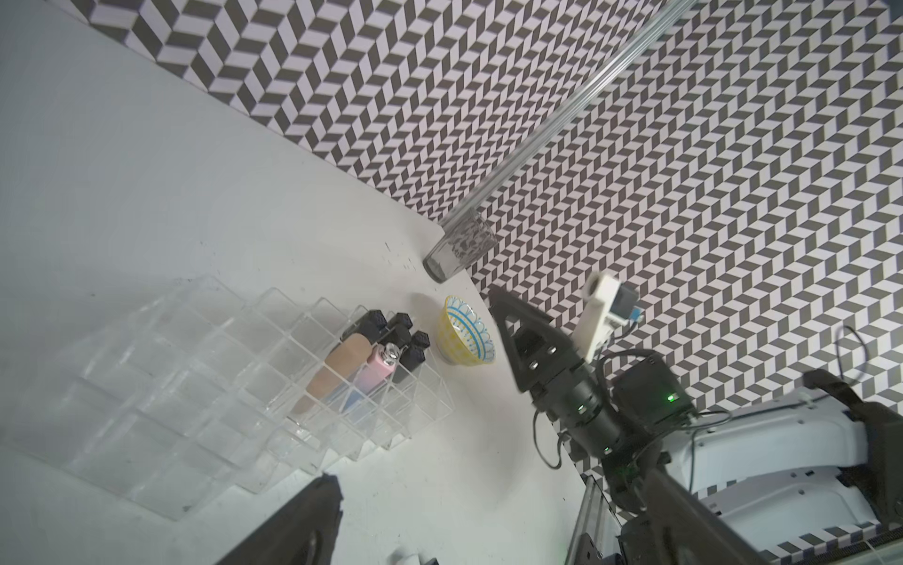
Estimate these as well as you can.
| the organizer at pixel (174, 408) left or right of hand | left |
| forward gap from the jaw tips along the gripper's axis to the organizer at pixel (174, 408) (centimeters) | 9 |
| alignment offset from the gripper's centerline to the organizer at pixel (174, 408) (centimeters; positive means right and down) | [-20, 6] |
